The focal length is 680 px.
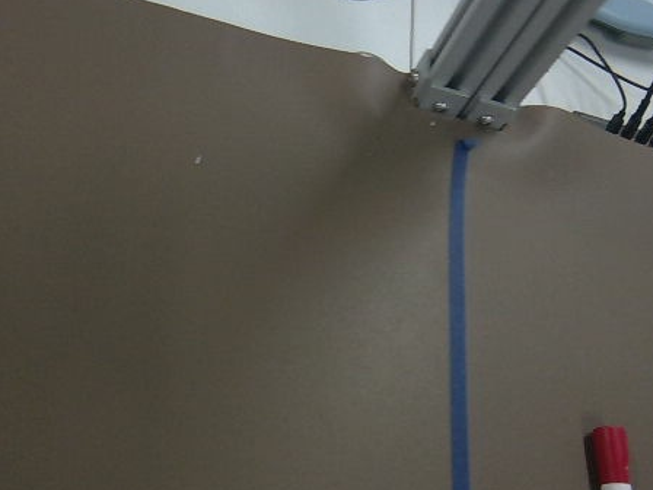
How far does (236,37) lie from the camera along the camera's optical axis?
0.44 metres

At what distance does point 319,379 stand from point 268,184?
119mm

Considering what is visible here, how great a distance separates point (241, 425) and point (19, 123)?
0.20 metres

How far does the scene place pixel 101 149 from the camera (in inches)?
14.68

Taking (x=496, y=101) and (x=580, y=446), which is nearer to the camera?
(x=580, y=446)

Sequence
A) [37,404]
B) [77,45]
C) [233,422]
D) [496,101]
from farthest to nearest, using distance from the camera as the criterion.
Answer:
[496,101] > [77,45] > [233,422] > [37,404]

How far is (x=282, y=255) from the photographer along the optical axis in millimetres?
377

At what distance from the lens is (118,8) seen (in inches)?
16.60

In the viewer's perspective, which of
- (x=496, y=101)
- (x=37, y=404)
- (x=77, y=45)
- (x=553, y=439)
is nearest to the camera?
(x=37, y=404)

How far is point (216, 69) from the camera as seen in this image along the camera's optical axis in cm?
42.2

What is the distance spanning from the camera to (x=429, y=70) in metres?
0.43

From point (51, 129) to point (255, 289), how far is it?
0.14 metres

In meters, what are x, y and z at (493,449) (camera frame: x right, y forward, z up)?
(0.089, 0.362, -0.110)

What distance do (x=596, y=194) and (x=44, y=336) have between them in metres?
0.36

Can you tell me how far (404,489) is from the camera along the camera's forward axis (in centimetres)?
33.7

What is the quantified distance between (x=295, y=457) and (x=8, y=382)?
0.458ft

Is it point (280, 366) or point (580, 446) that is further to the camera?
point (580, 446)

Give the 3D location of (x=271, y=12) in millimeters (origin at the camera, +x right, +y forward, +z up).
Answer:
(-49, 610, 206)

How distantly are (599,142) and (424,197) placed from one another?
0.506 ft

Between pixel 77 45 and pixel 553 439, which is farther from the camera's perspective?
pixel 77 45

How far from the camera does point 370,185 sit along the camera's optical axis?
417mm

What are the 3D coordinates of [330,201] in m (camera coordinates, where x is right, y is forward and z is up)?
(0.002, 0.402, 0.025)

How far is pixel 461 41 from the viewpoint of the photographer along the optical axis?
15.89 inches
